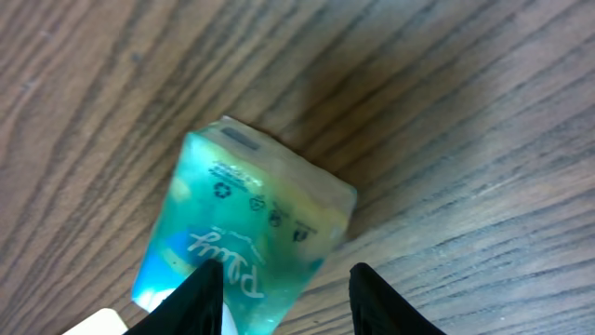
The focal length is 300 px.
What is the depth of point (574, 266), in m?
0.095
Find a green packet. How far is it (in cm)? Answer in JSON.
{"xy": [257, 209], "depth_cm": 8.2}
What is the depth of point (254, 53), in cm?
9.5
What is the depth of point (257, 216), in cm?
8.2
